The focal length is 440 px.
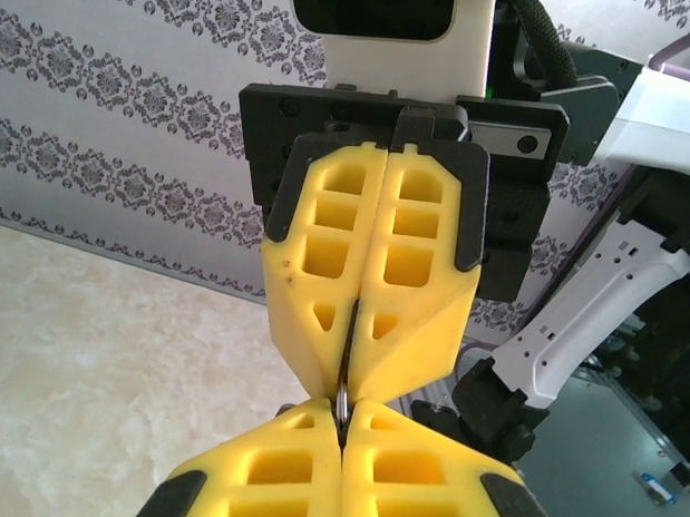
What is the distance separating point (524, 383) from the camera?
433 millimetres

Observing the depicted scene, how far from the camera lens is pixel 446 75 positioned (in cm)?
13.5

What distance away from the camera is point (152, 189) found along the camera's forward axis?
645 millimetres

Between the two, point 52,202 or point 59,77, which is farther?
point 52,202

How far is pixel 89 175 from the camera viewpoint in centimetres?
62.6

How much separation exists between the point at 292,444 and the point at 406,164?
0.239ft

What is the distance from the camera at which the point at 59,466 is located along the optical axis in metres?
0.343

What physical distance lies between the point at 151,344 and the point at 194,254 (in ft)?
0.763

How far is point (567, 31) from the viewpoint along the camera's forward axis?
60.1 cm

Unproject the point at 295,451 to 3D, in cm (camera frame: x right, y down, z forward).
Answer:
(-0.8, 3.2, 7.1)

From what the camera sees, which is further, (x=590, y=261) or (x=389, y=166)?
(x=590, y=261)

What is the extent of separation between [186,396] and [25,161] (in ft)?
1.408

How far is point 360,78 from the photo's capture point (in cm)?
14.0

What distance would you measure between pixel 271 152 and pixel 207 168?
0.531 meters

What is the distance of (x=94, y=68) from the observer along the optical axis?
563mm

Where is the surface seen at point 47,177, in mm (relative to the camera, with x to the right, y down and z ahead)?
(-429, -116, 621)

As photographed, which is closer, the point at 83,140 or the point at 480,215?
the point at 480,215
